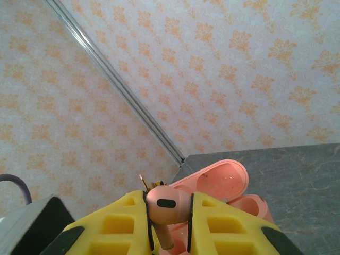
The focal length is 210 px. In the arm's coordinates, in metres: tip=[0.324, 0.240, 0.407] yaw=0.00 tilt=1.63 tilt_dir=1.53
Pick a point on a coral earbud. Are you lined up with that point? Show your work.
Coral earbud: at (167, 204)
Where the gripper would land, going straight down: (173, 203)
Gap right in the image ≈ 0.002 m
Gap up in the image ≈ -0.009 m
Image right, in the arm's axes = (cos(yaw), sin(yaw)) = (cos(0.00), sin(0.00)) = (1.000, 0.000)
Image up, in the arm's axes = (-sin(yaw), cos(yaw)) = (0.000, 1.000)
Move = gap right × image right + gap up × image up = 0.002 × (1.000, 0.000) + (-0.009) × (0.000, 1.000) = (0.002, -0.009) m
New position = tip + move = (0.324, 0.240) + (0.002, -0.009) = (0.326, 0.231) m
Distance to move = √(0.002² + (-0.009)²) = 0.009 m
Lined up (within 0.02 m)? 0.009 < 0.02, so yes
